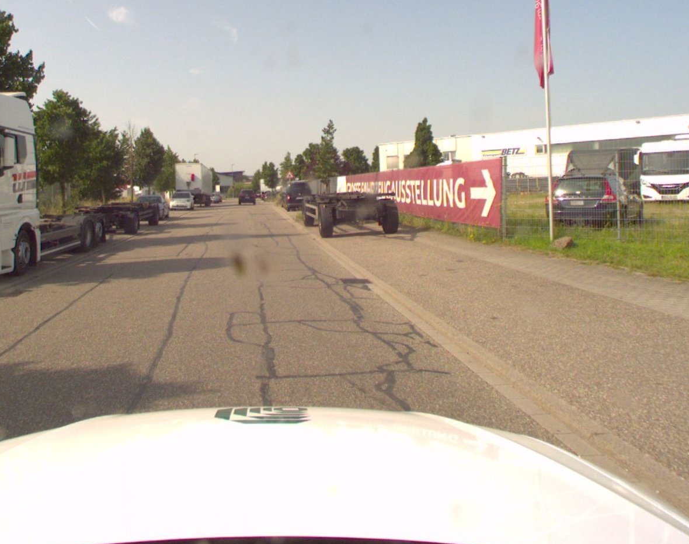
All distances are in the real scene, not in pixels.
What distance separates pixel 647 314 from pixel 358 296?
347 cm

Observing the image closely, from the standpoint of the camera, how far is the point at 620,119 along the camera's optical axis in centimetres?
6916

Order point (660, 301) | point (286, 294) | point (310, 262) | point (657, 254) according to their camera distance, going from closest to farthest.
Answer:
point (660, 301)
point (286, 294)
point (657, 254)
point (310, 262)

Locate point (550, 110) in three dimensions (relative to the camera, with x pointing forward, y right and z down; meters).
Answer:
(13.08, 4.42, -3.59)

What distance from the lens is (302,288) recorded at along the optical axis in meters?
9.26

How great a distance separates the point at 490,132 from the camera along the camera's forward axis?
7748 centimetres

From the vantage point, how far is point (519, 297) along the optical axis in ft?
25.8

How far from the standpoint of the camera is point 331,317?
7.14 meters

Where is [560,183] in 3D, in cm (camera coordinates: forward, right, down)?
(1353, 469, -202)

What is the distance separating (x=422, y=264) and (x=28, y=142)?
8.42m

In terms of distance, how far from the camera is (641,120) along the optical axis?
2679 inches

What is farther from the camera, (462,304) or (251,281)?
(251,281)

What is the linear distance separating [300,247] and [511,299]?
27.6 ft

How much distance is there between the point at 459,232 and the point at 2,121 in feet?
39.4

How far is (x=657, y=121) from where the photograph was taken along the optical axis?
6725 centimetres

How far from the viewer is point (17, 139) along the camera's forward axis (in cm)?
1033

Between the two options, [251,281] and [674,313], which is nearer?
[674,313]

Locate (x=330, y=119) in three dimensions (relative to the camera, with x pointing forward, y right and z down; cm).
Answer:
(2525, -78, -685)

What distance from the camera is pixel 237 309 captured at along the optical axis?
7561 millimetres

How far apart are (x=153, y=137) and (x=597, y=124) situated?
174 feet

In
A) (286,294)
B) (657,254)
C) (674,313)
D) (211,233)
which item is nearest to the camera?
(674,313)

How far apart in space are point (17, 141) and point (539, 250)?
1081 centimetres

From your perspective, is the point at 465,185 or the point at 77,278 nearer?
the point at 77,278
